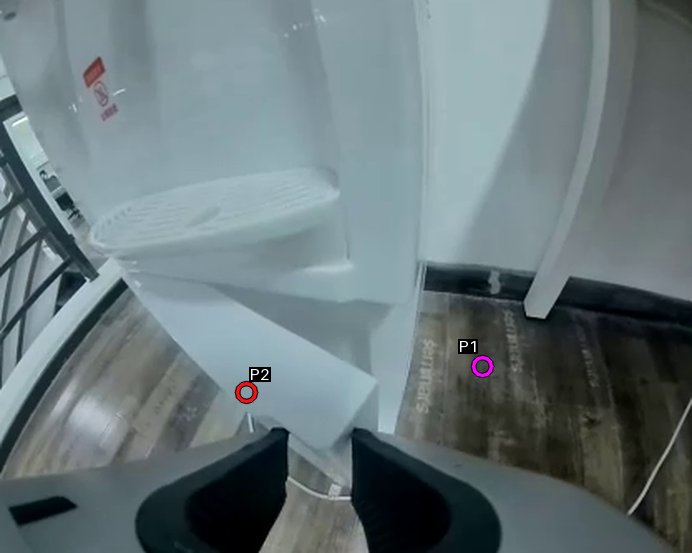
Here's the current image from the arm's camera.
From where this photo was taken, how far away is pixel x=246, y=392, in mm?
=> 103 mm.
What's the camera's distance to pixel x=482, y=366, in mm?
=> 490 mm.
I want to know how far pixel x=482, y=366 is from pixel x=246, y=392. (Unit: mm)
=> 534 mm.
